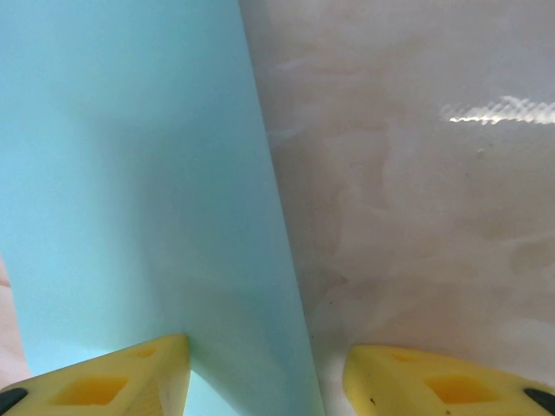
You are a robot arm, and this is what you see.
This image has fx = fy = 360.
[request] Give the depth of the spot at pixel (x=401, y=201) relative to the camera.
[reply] 6.9 centimeters
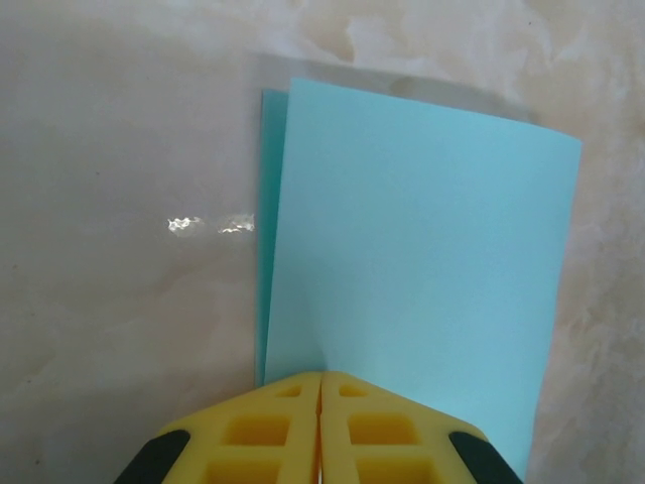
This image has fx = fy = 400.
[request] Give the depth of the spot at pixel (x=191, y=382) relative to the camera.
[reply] 7.9 centimeters
